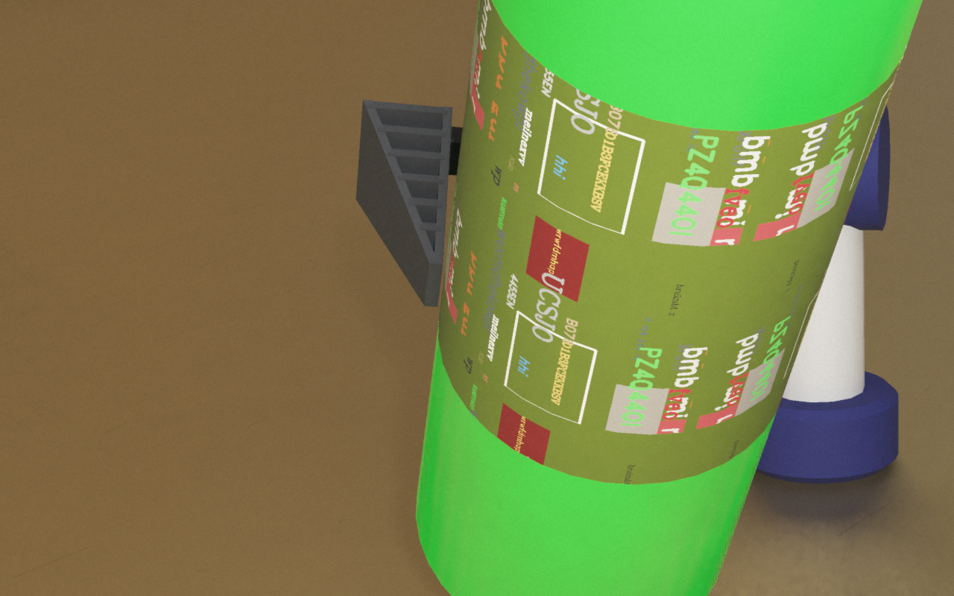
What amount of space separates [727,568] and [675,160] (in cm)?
43.4

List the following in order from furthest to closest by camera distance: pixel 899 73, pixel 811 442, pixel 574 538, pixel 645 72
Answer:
pixel 899 73
pixel 811 442
pixel 574 538
pixel 645 72

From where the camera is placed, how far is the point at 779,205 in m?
0.375

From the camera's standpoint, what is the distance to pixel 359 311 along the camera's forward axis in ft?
3.866

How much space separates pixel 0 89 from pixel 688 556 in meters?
1.879

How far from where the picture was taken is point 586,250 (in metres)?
0.386

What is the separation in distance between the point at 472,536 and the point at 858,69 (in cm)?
17.9

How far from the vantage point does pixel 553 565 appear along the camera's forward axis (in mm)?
469

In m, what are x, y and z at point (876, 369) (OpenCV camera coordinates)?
(0.214, 0.039, 1.007)

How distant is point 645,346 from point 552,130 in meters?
0.059

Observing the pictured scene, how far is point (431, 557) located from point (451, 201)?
979 mm

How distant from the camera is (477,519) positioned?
18.64 inches

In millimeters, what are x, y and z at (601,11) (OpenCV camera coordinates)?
(23, -52, 343)

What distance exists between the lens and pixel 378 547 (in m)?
0.809

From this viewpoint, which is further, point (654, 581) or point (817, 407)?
point (817, 407)

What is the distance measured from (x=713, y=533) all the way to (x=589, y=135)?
5.88 inches

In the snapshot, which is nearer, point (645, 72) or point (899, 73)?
point (645, 72)

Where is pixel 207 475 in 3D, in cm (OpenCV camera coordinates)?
(-13.0, 8.6, 90.7)

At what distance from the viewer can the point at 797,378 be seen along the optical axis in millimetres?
855

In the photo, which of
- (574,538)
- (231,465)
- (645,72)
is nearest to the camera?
(645,72)

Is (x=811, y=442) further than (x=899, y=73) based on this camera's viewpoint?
No

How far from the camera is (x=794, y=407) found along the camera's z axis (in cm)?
84.8

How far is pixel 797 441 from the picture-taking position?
84.6 centimetres
